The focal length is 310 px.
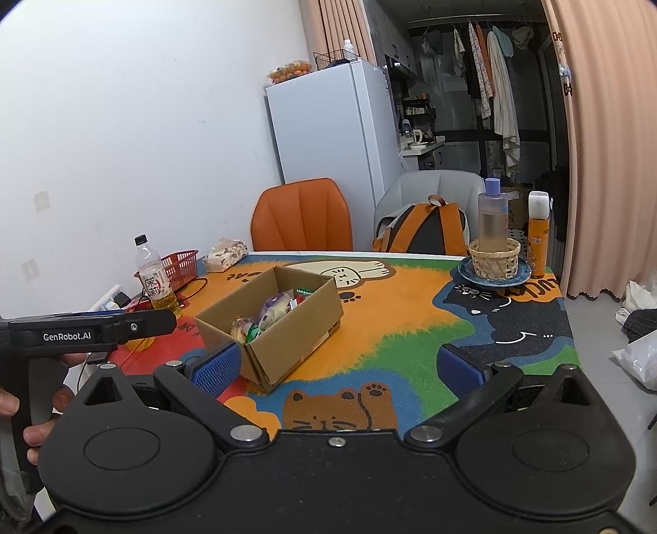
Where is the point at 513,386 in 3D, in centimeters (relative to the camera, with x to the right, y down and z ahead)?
(5.0, 3.3, 7.2)

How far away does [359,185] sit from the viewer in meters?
1.429

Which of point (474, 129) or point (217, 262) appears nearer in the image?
point (217, 262)

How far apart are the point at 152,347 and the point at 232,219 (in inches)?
33.25

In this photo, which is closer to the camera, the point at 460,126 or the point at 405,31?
the point at 405,31

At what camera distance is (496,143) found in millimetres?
2885

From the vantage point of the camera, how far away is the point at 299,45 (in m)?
1.620

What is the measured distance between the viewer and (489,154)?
2.990 metres

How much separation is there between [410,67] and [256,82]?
186.6 cm

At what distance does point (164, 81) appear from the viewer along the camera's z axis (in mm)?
903

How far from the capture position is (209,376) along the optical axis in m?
0.098

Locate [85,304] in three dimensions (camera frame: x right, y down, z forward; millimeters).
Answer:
(-802, 109, 732)

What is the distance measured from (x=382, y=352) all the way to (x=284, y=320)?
166 mm

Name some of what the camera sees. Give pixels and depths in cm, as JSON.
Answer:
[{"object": "cat-print mat", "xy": [394, 325], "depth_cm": 54.4}, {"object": "blue plate", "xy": [495, 283], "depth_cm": 54.7}]

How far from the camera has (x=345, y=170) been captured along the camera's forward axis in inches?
56.11

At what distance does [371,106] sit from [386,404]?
4.183 feet

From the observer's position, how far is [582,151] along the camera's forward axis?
117.0 centimetres
